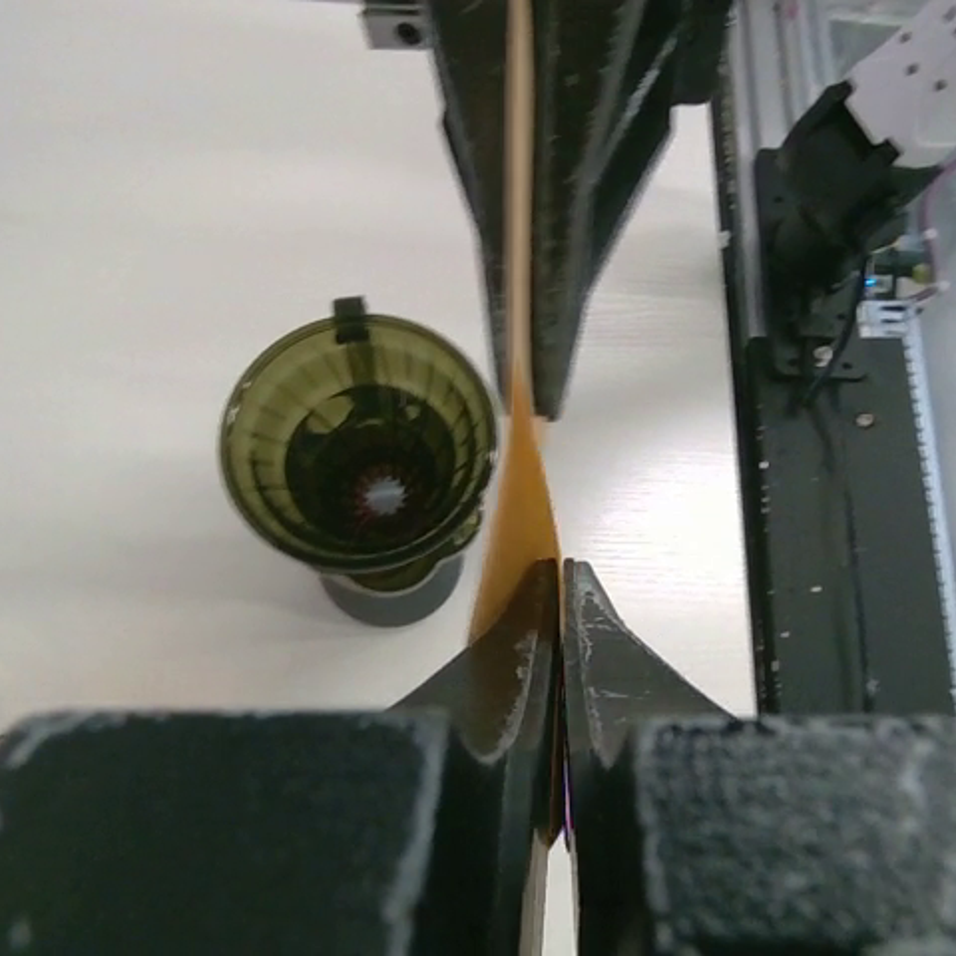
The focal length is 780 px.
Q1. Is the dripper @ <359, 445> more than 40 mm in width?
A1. yes

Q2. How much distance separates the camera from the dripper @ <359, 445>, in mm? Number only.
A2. 366

